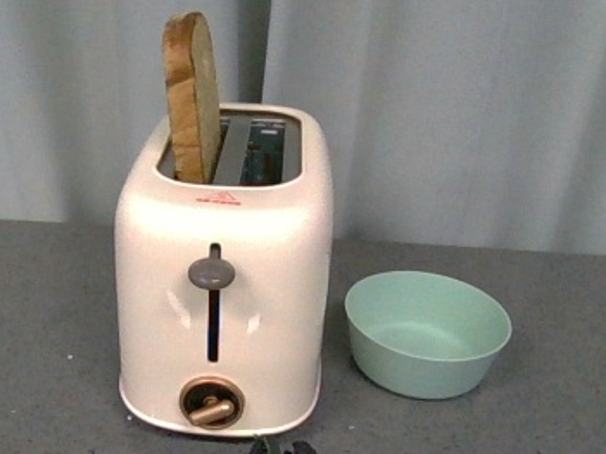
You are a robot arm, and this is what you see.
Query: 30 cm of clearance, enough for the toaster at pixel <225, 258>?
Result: yes
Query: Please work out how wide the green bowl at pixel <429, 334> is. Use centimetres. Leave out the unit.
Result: 11
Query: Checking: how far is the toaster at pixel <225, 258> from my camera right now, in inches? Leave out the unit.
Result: 14
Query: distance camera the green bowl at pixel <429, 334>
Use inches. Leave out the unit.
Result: 22
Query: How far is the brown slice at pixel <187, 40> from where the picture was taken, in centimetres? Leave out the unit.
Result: 40
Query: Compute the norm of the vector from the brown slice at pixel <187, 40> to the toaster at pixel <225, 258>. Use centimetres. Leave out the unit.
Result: 14
